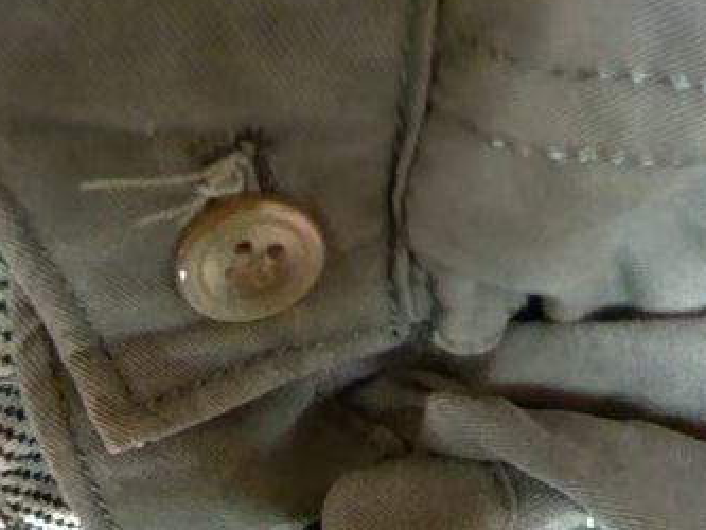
The real width of the waistband button is roughly 0.02 m.
In this image, the depth of the grey shorts is roughly 0.10 m.
